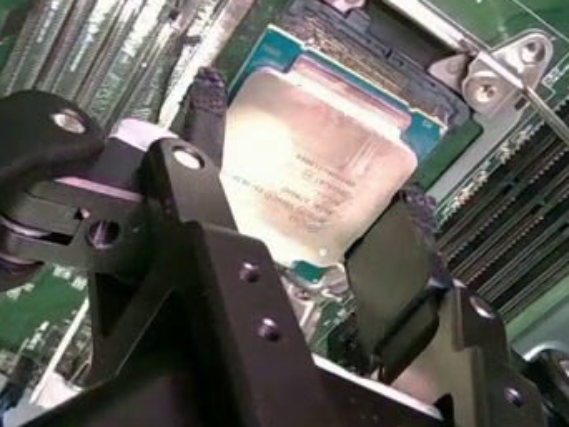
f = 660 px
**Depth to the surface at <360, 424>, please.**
3.2 inches.

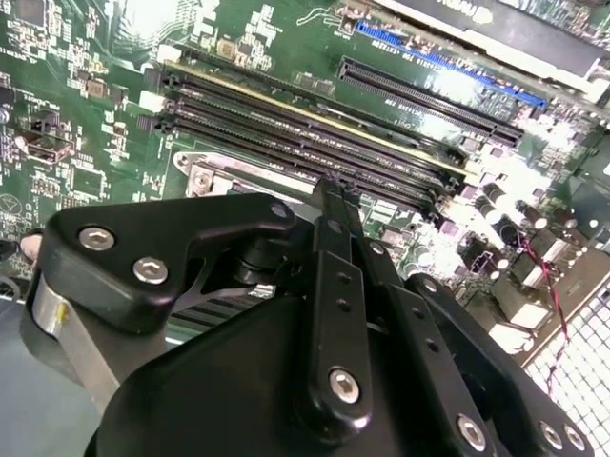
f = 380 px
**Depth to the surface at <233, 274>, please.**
4.2 inches.

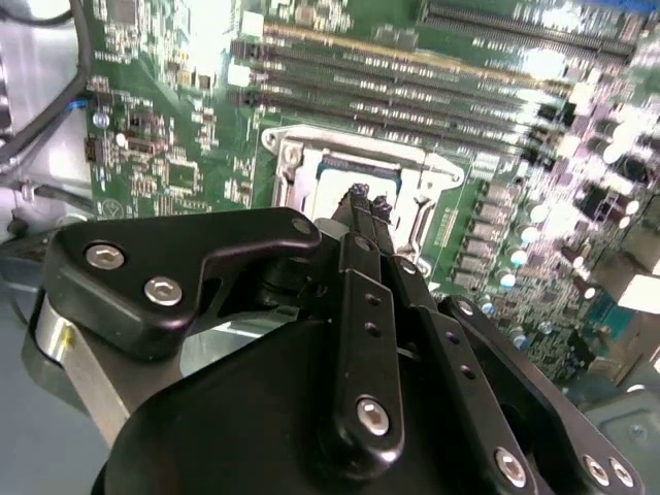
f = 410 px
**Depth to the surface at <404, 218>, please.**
8.4 inches.

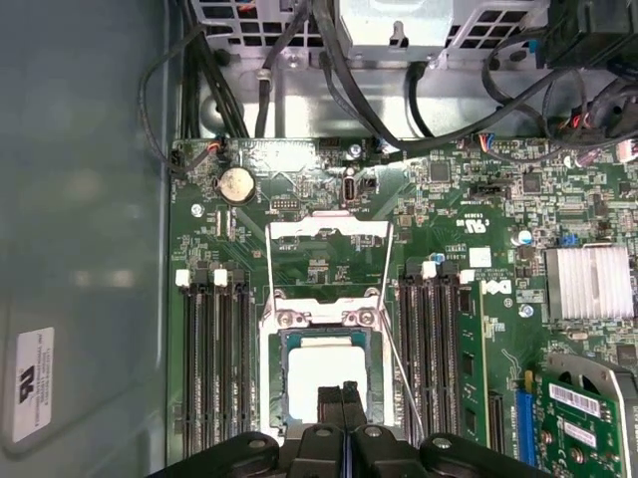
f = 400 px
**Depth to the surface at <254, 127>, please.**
10.1 inches.

